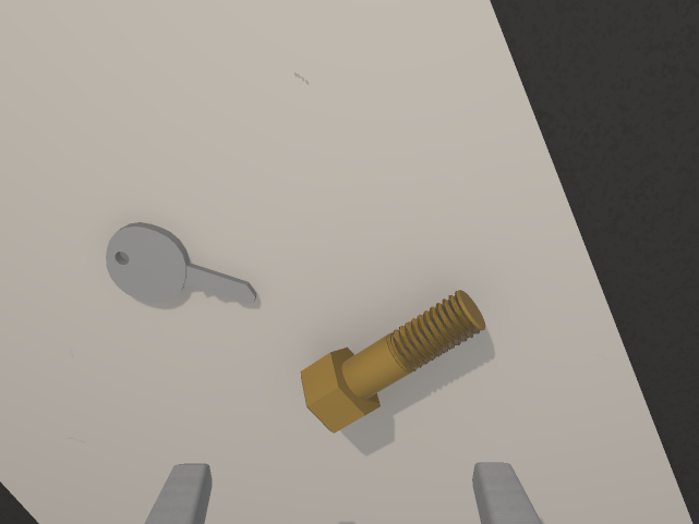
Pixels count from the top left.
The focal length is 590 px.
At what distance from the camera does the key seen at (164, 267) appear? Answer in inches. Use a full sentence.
The depth of the key seen at (164, 267) is 6.3 in.

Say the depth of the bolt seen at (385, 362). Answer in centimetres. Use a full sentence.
The depth of the bolt seen at (385, 362) is 15.0 cm.

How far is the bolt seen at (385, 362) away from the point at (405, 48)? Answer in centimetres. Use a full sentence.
Measured in 3D, the distance from the bolt seen at (385, 362) to the point at (405, 48) is 7.5 cm.

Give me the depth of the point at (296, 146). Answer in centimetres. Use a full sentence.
From the viewpoint of this photo, the point at (296, 146) is 14.4 cm away.

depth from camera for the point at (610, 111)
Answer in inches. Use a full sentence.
The estimated depth of the point at (610, 111) from the camera is 5.2 in.

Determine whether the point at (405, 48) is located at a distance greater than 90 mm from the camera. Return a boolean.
True

